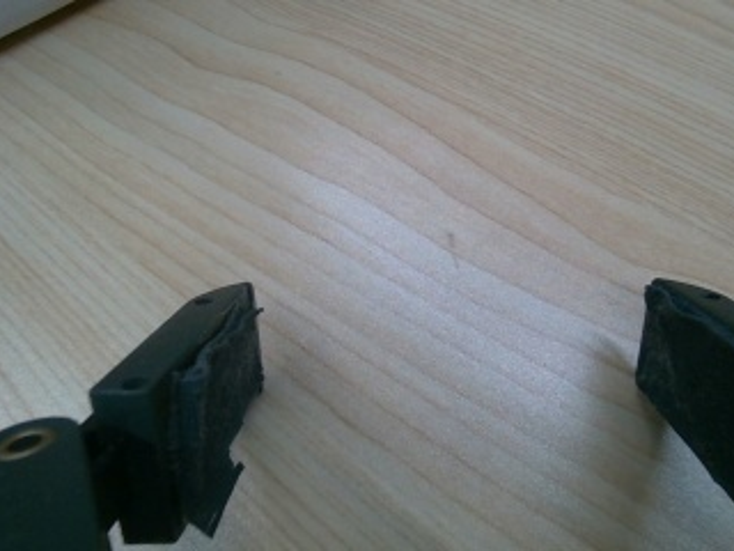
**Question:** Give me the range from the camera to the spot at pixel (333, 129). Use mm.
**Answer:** 138

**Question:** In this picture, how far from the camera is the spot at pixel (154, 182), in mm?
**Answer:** 132

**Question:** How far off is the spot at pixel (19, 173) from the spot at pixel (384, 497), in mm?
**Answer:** 123

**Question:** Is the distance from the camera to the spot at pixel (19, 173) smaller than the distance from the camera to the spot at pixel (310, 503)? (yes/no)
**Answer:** no

